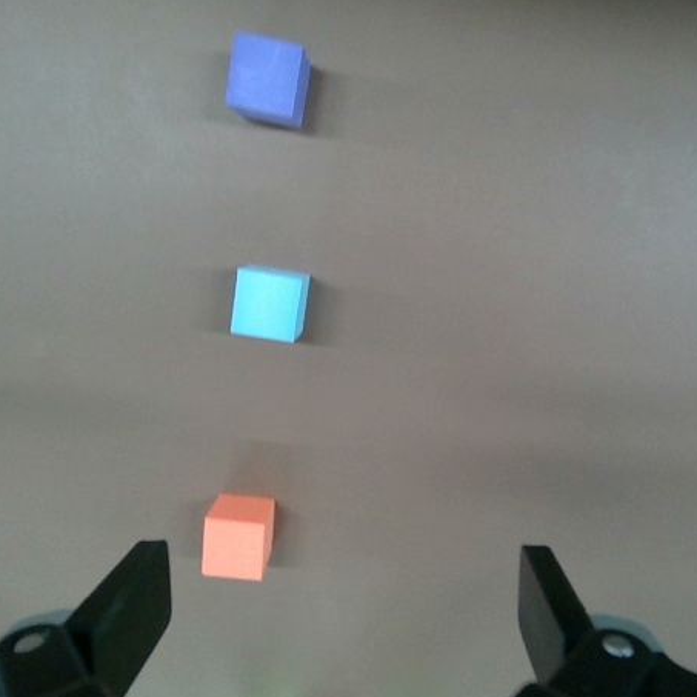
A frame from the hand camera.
| the blue block near <271, 296> z-depth | 545 mm |
| wrist-cam end effector alignment to the blue block near <271, 296> | left by 94 mm and up by 56 mm |
